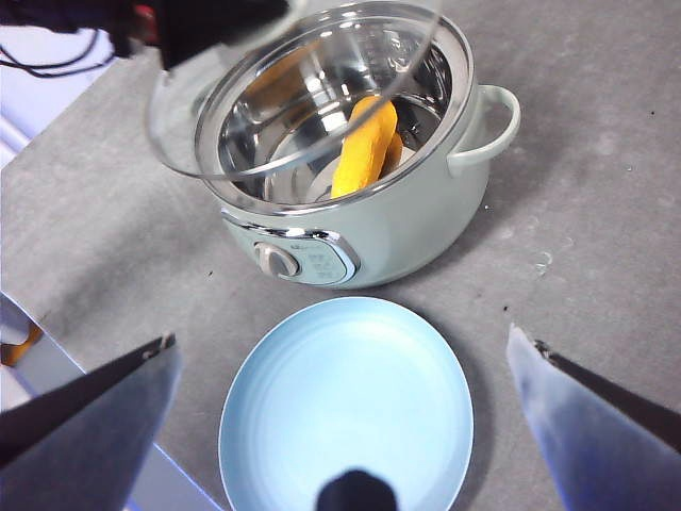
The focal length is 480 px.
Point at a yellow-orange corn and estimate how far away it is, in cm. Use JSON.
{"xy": [362, 149], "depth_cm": 41.6}
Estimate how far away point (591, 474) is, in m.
0.098
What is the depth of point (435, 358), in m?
0.374
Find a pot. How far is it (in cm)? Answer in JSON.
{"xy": [383, 213], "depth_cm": 34.0}
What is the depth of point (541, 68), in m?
0.512
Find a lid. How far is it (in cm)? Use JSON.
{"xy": [214, 106], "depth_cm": 43.4}
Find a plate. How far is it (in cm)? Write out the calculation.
Location: (346, 409)
Edges: (225, 404), (471, 404)
Apparent span = 471 - 225 = 246 px
Physical span: about 20.0 cm
Depth = focal length * physical span / apparent span = 480 * 20.0 / 246 = 39.0 cm
